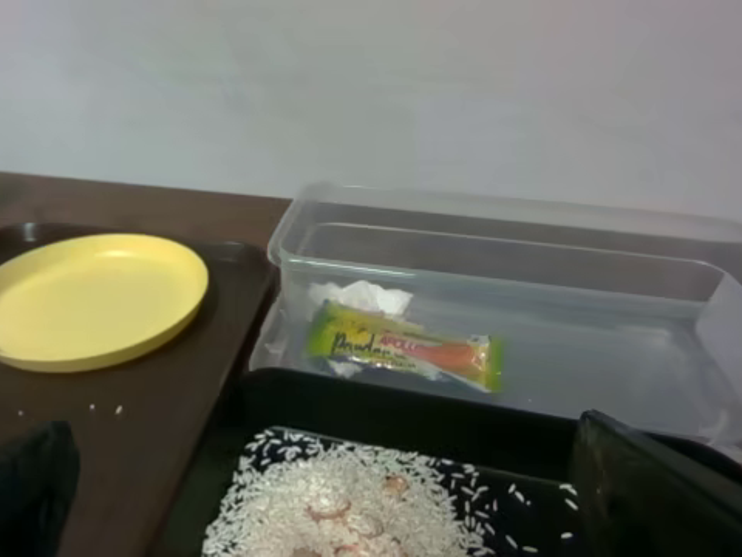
The remaining forward travel before the fingers are even with the yellow plate at [84, 297] is 11.9 inches.
The left/right displacement of the yellow plate at [84, 297] relative to the tool tip is 7.7 inches left.
